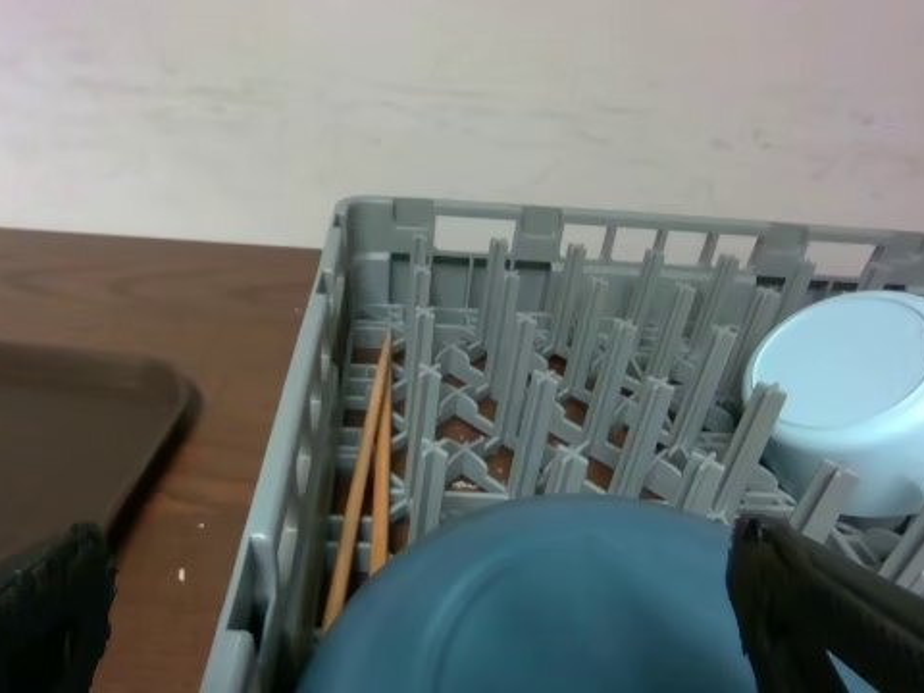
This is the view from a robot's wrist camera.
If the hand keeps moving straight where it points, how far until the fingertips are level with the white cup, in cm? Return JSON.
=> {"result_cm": 16.7}
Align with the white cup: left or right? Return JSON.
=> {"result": "right"}
